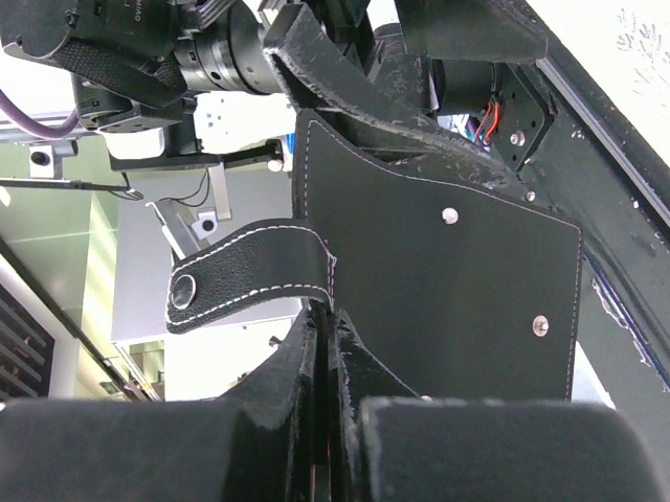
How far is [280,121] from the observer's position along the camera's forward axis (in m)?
0.507

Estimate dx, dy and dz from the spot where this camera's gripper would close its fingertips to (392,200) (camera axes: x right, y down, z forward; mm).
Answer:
(25, -39, 19)

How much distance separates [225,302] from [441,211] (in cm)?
9.5

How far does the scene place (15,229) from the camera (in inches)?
137.92

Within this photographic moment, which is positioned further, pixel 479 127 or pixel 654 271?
pixel 479 127

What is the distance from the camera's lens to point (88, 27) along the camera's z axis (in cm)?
18.1

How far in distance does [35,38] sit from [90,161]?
2.357 ft

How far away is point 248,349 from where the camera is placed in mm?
3277

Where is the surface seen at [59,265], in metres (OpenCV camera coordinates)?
(-2.397, 0.123, 3.858)

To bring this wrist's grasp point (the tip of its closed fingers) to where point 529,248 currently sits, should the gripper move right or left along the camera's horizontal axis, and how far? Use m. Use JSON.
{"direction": "right", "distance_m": 0.084}

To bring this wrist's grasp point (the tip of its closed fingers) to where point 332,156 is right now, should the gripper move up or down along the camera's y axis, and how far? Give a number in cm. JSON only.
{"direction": "up", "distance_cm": 5.2}

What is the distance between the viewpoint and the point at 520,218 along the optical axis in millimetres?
188

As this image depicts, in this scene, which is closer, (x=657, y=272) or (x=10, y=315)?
(x=657, y=272)

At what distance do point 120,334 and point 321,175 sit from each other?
271.9cm

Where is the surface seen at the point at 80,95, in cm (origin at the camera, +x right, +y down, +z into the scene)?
(-15.4, -9.4, 26.9)

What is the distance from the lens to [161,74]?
0.235m

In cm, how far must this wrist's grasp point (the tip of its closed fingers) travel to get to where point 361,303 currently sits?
1.7

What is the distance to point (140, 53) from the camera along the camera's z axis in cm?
20.9

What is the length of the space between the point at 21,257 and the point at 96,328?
985 millimetres

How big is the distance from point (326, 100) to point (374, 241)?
0.191 ft

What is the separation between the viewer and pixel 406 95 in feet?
1.303

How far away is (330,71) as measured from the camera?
0.171 metres

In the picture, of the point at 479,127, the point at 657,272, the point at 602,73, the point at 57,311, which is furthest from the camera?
the point at 57,311

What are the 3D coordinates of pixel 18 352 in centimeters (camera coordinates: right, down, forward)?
(-271.5, 87.5, 378.1)

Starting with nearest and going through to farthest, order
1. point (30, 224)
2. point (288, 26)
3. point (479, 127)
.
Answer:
1. point (288, 26)
2. point (479, 127)
3. point (30, 224)

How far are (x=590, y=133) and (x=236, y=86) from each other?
0.275 m

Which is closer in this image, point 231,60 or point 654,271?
point 231,60
